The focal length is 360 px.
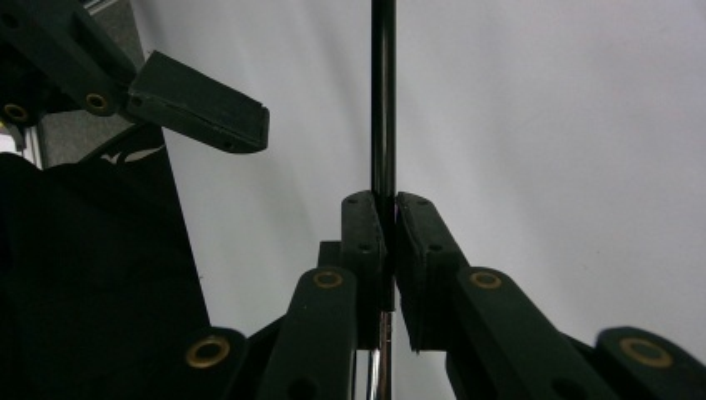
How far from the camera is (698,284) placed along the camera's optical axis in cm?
16.0

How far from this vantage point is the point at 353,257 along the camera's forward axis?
74 millimetres

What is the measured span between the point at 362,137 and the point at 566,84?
110mm

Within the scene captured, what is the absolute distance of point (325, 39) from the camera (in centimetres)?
22.1

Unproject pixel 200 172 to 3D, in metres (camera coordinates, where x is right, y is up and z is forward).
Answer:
(-0.094, 0.017, 0.224)

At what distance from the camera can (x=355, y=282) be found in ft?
0.224

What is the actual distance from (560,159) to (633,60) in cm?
6.2

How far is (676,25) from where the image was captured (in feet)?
0.590

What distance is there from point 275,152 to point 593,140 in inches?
6.70

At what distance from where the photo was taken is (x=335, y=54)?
21.8 cm

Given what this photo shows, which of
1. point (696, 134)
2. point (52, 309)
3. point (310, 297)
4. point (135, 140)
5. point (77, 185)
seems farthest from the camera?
point (135, 140)

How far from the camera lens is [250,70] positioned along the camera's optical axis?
22.9 centimetres

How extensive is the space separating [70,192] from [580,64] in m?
0.348

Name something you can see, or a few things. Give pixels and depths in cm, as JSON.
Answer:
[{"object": "slim black pen", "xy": [382, 99], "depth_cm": 8.6}]

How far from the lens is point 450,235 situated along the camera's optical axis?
79mm

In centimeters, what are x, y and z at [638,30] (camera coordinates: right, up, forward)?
(14.6, 8.6, 18.3)

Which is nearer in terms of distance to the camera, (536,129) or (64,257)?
(536,129)

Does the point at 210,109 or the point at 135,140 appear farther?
the point at 135,140
